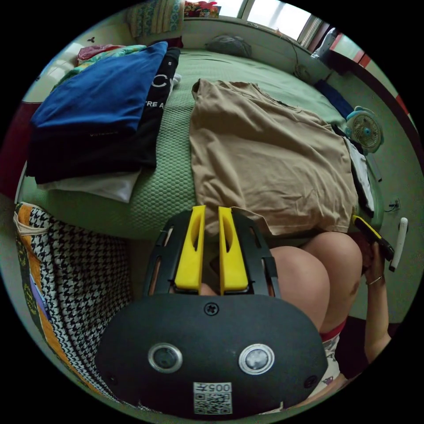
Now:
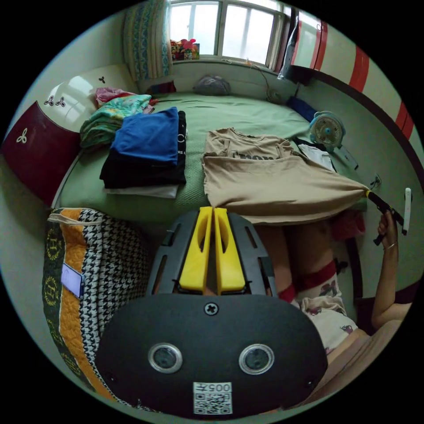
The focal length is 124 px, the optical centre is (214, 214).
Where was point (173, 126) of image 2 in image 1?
[151, 62]
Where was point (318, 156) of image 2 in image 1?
[357, 158]
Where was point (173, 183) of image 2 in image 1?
[129, 169]
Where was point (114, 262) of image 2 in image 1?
[72, 278]
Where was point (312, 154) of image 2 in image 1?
[353, 154]
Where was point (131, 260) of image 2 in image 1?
[95, 268]
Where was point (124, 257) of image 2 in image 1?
[85, 267]
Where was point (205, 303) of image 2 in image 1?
on the gripper
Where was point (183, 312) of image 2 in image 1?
on the gripper
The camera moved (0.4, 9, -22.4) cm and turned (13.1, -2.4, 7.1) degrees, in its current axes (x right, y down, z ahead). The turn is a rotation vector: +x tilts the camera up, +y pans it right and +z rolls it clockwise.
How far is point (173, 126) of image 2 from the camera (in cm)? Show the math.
In image 1: (151, 62)
Lens distortion: too large to triangulate
Depth by eye ~ 39.8 cm
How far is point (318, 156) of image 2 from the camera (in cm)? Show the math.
In image 1: (357, 158)
Lens distortion: too large to triangulate
Depth by eye ~ 54.4 cm
